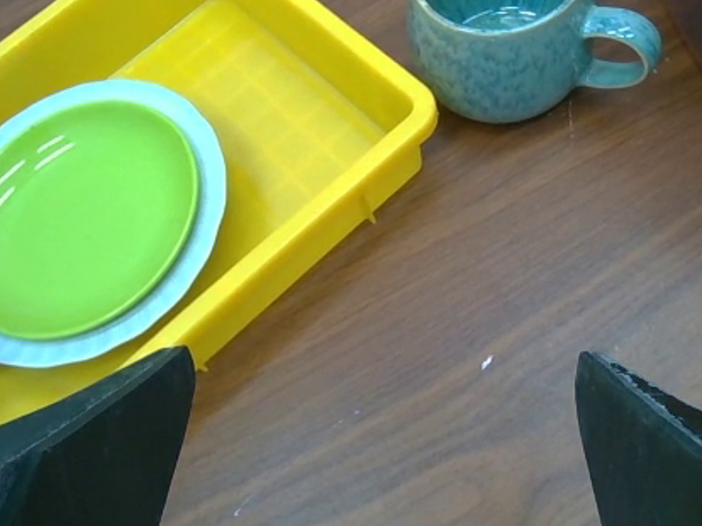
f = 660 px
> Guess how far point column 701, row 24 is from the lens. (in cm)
34.9 cm
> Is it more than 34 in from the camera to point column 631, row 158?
no
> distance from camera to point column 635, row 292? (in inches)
13.3 in
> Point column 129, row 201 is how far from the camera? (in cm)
39.1 cm
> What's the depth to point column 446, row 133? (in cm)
40.2 cm
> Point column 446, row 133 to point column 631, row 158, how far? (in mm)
110 mm
